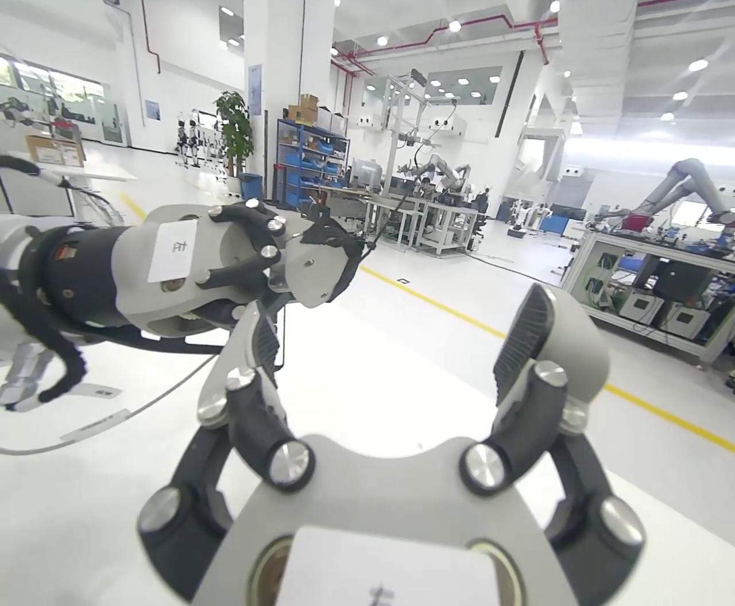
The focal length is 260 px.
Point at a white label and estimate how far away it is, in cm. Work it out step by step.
Position in the image: (174, 239)
Endpoints: (154, 248), (192, 254)
Span in pixels = √((192 − 154)² + (254 − 248)²) = 38 px
Physical span ≈ 2.0 cm
Distance from the camera = focal length × physical span ÷ span in pixels = 260 × 2.0 ÷ 38 = 13.7 cm
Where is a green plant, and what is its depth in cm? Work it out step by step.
Position in the image: (233, 112)
Endpoints: (223, 135), (251, 130)
Span in pixels = √((251 − 223)² + (135 − 130)²) = 28 px
Physical span ≈ 49.1 cm
Distance from the camera = focal length × physical span ÷ span in pixels = 260 × 49.1 ÷ 28 = 455.9 cm
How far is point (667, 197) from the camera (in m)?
2.56
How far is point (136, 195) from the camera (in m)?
3.27
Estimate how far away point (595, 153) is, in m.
5.33
